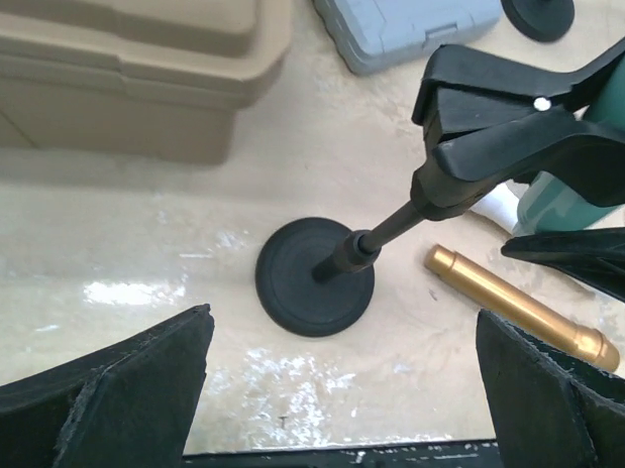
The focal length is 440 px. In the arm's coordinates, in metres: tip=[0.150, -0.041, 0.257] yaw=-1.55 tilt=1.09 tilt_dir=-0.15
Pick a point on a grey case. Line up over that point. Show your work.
Grey case: pixel (387, 32)
Going straight down, the gripper lands at: (267, 334)
Gap right in the image: about 0.094 m
Gap up in the image: about 0.290 m
Image right, in the arm's axes = (cos(yaw), sin(yaw)) = (cos(-1.55), sin(-1.55)) = (0.021, -1.000)
Image up, in the arm's axes = (-sin(yaw), cos(yaw)) = (1.000, 0.021)
Move = gap right * image right + gap up * image up = 0.094 * (0.021, -1.000) + 0.290 * (1.000, 0.021) = (0.292, -0.088) m
Target = tip + move = (0.150, -0.041) + (0.292, -0.088) = (0.442, -0.129) m
Distance to move = sqrt(0.292^2 + (-0.088)^2) = 0.305 m
Lined up to begin with (within 0.02 m)? 0.305 >= 0.02, so no
